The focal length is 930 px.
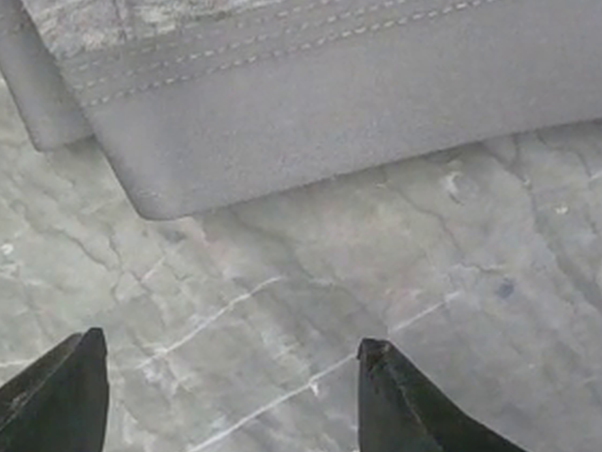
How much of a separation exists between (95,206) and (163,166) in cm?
2.3

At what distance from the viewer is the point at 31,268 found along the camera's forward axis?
7.66 inches

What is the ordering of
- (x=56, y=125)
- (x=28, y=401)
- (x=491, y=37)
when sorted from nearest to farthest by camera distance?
(x=28, y=401)
(x=491, y=37)
(x=56, y=125)

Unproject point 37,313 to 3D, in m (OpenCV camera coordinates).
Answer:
(-0.057, 0.019, 0.198)

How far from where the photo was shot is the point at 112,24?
161mm

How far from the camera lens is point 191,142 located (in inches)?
6.75

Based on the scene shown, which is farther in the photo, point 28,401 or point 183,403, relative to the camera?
point 183,403

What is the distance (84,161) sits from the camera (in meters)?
0.184

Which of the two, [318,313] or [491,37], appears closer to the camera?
[491,37]

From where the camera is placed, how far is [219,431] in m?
0.202

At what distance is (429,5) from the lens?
157 mm

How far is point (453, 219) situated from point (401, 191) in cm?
1.1

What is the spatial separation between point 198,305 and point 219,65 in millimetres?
52

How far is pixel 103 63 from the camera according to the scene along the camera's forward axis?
16.4 centimetres

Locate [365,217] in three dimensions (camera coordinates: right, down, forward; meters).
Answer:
(0.012, -0.002, 0.179)

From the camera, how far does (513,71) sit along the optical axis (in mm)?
159

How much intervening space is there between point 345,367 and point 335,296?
0.016 m

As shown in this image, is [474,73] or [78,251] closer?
[474,73]

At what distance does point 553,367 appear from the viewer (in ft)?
0.605

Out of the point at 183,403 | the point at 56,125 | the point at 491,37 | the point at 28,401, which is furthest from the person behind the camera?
the point at 183,403

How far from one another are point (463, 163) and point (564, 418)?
57 millimetres

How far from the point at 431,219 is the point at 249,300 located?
41mm

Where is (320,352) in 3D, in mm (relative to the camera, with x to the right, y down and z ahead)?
(4, 26, 191)
